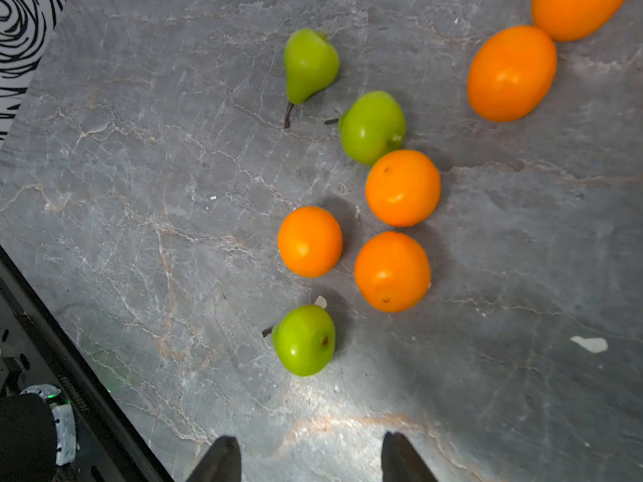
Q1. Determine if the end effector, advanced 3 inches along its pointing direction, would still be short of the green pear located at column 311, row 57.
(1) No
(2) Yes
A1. 2

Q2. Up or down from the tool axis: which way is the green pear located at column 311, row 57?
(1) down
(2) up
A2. 2

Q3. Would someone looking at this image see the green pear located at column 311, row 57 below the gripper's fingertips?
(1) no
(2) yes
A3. 1

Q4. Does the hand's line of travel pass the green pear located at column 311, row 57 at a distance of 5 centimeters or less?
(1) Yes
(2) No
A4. 2

